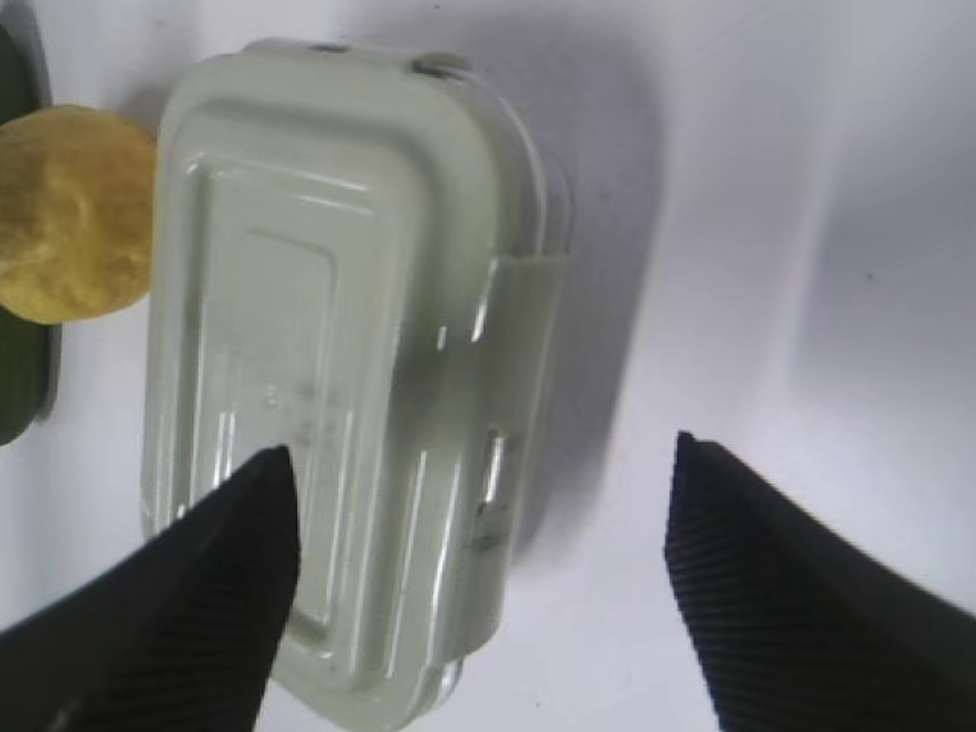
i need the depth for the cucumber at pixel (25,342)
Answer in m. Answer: 0.320 m.
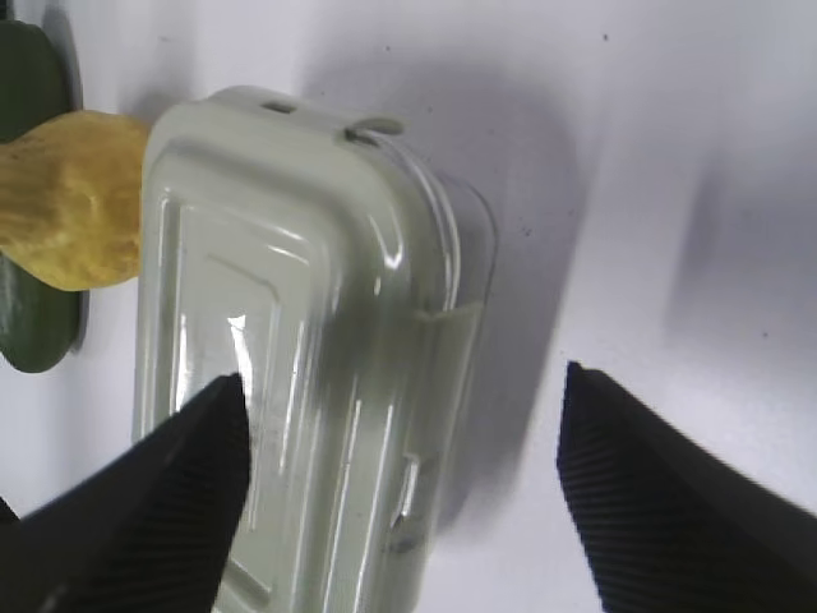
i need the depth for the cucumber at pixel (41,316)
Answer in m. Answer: 0.324 m.
